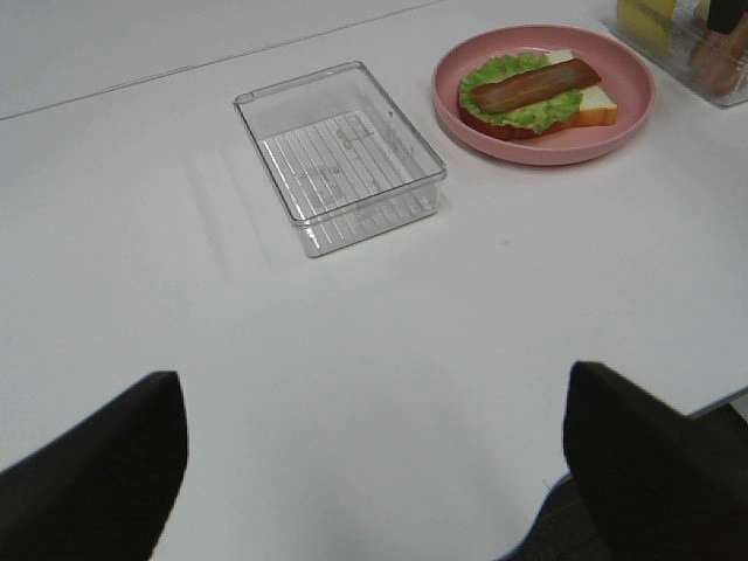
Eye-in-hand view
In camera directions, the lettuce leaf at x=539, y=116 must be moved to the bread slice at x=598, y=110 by 5.7 cm to the right, 0.7 cm up and 0.7 cm forward.
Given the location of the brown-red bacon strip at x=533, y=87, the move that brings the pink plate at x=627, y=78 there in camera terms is 9.9 cm to the left, 1.4 cm down and 2.3 cm back.
